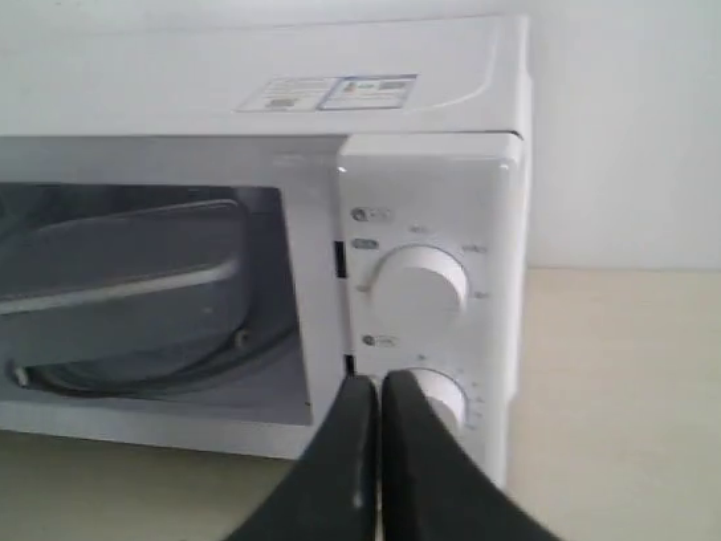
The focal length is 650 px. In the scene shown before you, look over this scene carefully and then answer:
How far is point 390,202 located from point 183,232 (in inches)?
11.20

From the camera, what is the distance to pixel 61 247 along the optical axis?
1.737 ft

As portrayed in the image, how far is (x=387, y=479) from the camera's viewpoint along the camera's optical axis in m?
0.096

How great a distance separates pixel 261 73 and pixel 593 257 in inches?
14.75

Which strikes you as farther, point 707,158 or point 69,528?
point 707,158

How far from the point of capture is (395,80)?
14.78 inches

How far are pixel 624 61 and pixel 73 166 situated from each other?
1.371 ft

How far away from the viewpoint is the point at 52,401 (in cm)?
48.1

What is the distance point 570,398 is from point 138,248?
13.80 inches

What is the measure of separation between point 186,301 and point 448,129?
0.867 ft

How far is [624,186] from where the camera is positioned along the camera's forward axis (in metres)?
0.580

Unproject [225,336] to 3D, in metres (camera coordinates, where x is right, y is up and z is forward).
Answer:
(-0.105, -0.051, 0.515)

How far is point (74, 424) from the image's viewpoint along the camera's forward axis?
0.483 metres

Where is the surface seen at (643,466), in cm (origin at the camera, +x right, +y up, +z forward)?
(18.7, -12.9, 43.7)

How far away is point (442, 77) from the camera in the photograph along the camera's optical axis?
1.221 feet

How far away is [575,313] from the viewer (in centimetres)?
58.6

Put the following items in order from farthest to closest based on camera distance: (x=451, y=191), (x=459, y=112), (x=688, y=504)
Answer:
(x=688, y=504)
(x=459, y=112)
(x=451, y=191)

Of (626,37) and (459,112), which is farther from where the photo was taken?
(626,37)

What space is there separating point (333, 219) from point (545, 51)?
305 millimetres

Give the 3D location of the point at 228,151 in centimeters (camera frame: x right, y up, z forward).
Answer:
(-6.5, 5.9, 32.4)

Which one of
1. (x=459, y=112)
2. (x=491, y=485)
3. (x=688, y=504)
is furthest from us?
(x=688, y=504)

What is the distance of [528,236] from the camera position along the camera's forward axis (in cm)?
63.1

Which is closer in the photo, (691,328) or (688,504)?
(688,504)
